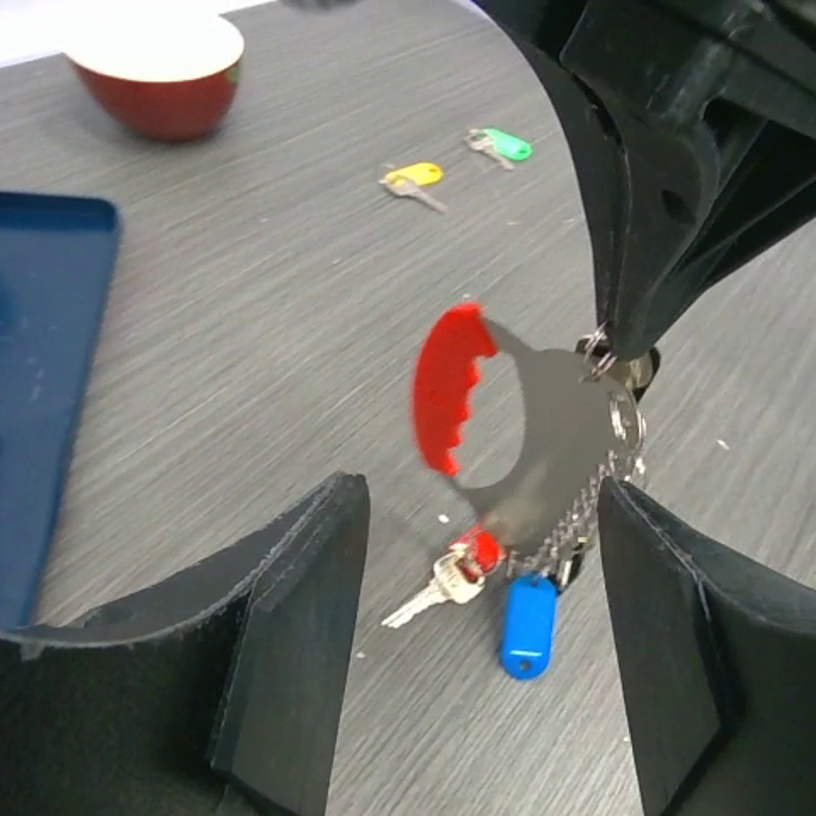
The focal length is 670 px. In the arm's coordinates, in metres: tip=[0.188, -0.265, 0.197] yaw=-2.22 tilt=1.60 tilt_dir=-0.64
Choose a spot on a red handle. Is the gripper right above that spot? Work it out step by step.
Red handle: at (446, 374)
Where the gripper would land: (414, 729)
Error right in the image ~ -0.005 m, ignoring height (the point only appears right of the landing spot because of the viewpoint)
Error up in the image ~ 0.085 m
Image right, in the arm's axes = (cos(yaw), sin(yaw)) = (cos(-2.22), sin(-2.22)) = (-0.605, -0.797)
Image up, in the arm's axes = (-sin(yaw), cos(yaw)) = (0.797, -0.605)
Move = error right * image right + error up * image up = -0.005 * (-0.605, -0.797) + 0.085 * (0.797, -0.605) = (0.071, -0.047) m
Goal = tip + move = (0.188, -0.265) + (0.071, -0.047) = (0.259, -0.312) m
Distance to move = sqrt(0.071**2 + (-0.047)**2) = 0.085 m
Lined up (within 0.02 m)? 0.085 >= 0.02, so no
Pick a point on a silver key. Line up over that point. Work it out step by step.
Silver key: at (449, 585)
Where the gripper would land: (414, 729)
Error right in the image ~ 0.011 m
Error up in the image ~ 0.063 m
Image right, in the arm's axes = (cos(yaw), sin(yaw)) = (cos(-2.22), sin(-2.22)) = (-0.605, -0.797)
Image up, in the arm's axes = (-sin(yaw), cos(yaw)) = (0.797, -0.605)
Move = error right * image right + error up * image up = 0.011 * (-0.605, -0.797) + 0.063 * (0.797, -0.605) = (0.044, -0.047) m
Goal = tip + move = (0.188, -0.265) + (0.044, -0.047) = (0.232, -0.312) m
Distance to move = sqrt(0.044**2 + (-0.047)**2) = 0.064 m
Already lined up (within 0.02 m)? 0.064 >= 0.02, so no
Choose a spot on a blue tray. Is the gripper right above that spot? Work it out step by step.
Blue tray: at (33, 255)
Where the gripper would land: (414, 729)
Error right in the image ~ -0.252 m
Error up in the image ~ 0.252 m
Image right, in the arm's axes = (cos(yaw), sin(yaw)) = (cos(-2.22), sin(-2.22)) = (-0.605, -0.797)
Image up, in the arm's axes = (-sin(yaw), cos(yaw)) = (0.797, -0.605)
Move = error right * image right + error up * image up = -0.252 * (-0.605, -0.797) + 0.252 * (0.797, -0.605) = (0.353, 0.048) m
Goal = tip + move = (0.188, -0.265) + (0.353, 0.048) = (0.541, -0.217) m
Distance to move = sqrt(0.353**2 + 0.048**2) = 0.356 m
Lined up (within 0.02 m)? 0.356 >= 0.02, so no
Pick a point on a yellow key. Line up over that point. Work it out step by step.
Yellow key: at (422, 174)
Where the gripper would land: (414, 729)
Error right in the image ~ -0.025 m
Error up in the image ~ 0.405 m
Image right, in the arm's axes = (cos(yaw), sin(yaw)) = (cos(-2.22), sin(-2.22)) = (-0.605, -0.797)
Image up, in the arm's axes = (-sin(yaw), cos(yaw)) = (0.797, -0.605)
Move = error right * image right + error up * image up = -0.025 * (-0.605, -0.797) + 0.405 * (0.797, -0.605) = (0.338, -0.225) m
Goal = tip + move = (0.188, -0.265) + (0.338, -0.225) = (0.526, -0.490) m
Distance to move = sqrt(0.338**2 + (-0.225)**2) = 0.406 m
Already lined up (within 0.02 m)? 0.406 >= 0.02, so no
